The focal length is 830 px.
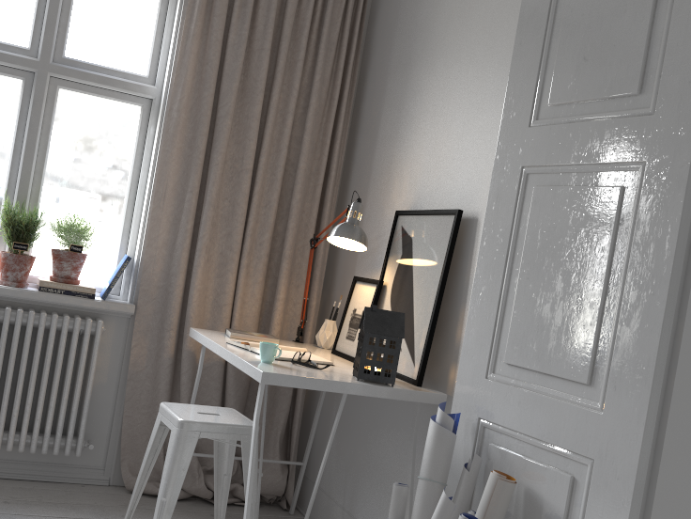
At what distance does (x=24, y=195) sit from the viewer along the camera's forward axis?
11.7 ft

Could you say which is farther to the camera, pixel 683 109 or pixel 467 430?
pixel 467 430

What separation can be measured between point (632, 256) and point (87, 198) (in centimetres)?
253

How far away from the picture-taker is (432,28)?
3.39m

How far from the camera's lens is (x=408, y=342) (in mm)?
2961

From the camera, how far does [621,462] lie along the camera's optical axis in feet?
6.37

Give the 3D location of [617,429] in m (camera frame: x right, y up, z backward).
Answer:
(0.63, -0.39, -1.97)

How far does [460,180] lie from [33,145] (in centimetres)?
188

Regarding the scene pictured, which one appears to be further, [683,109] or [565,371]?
[565,371]

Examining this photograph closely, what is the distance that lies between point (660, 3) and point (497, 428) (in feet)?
3.80

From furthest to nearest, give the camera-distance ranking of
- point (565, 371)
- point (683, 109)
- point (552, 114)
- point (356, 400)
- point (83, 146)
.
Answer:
point (83, 146)
point (356, 400)
point (552, 114)
point (565, 371)
point (683, 109)

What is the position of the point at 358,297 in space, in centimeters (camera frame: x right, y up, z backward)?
(5, -15, -339)

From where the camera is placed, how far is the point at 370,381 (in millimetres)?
2736

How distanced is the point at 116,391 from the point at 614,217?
243 centimetres

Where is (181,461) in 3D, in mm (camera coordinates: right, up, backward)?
(-554, -681, -2779)

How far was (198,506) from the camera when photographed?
361 cm

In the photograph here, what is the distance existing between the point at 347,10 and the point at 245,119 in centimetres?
72

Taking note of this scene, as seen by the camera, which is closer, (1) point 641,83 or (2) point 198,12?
(1) point 641,83

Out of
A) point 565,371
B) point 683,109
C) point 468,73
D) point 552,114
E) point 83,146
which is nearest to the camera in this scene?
point 683,109

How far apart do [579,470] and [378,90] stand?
2205 mm

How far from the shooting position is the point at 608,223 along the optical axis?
6.85ft

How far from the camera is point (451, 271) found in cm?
293

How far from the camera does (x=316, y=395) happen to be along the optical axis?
3.89 meters
